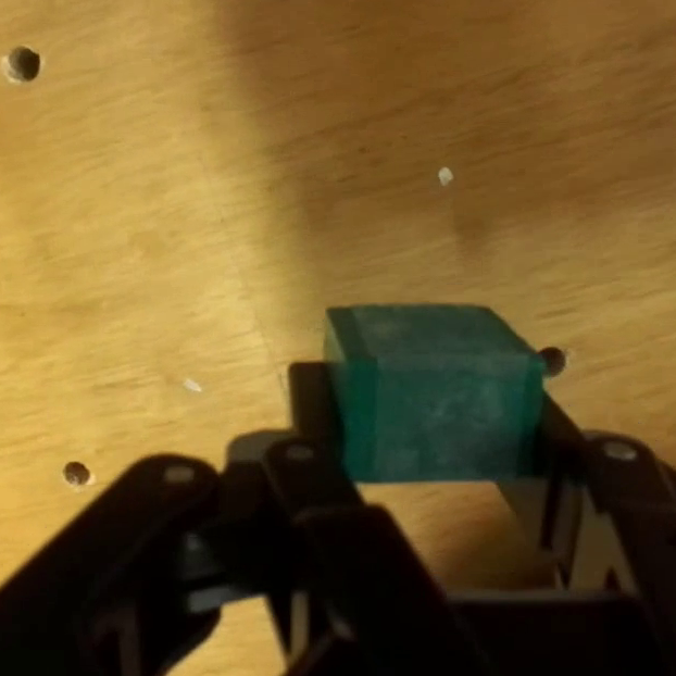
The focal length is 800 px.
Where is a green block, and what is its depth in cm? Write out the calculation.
Pixel: (434, 365)
Edges: (335, 393), (542, 393)
Size in the image = 542 - 335 = 207 px
Actual size ≈ 3.7 cm
Distance = focal length * actual size / size in the image = 800 * 3.7 / 207 = 14.3 cm
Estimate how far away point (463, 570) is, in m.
0.269
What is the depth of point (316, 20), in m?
0.214
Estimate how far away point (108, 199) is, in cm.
24.0
